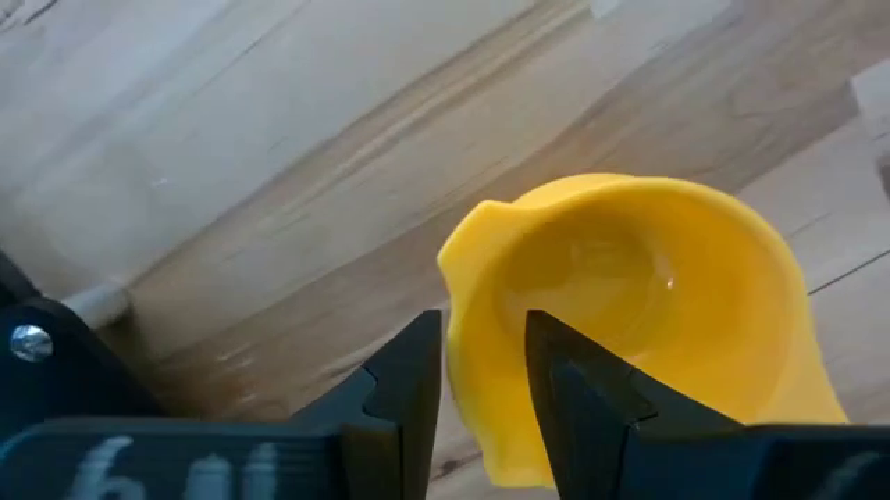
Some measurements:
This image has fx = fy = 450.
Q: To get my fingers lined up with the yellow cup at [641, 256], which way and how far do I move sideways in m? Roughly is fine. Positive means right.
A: +0.04
